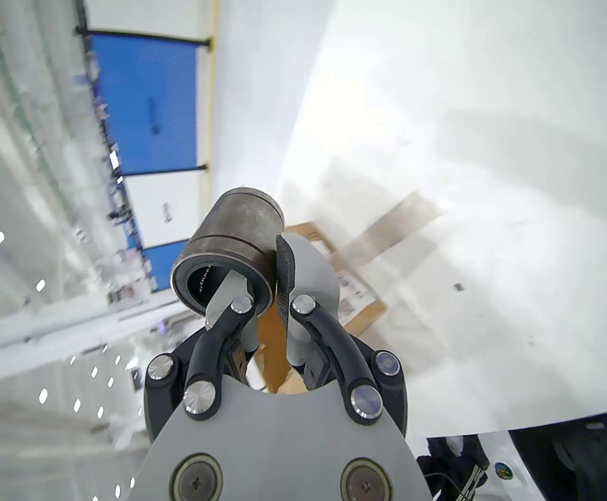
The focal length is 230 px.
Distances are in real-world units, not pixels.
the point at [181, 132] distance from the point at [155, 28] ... 101 centimeters
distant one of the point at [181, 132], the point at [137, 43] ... the point at [181, 132]
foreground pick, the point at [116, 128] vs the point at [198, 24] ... the point at [198, 24]
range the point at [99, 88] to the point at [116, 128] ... 41 centimeters
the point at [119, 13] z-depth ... 171 centimeters
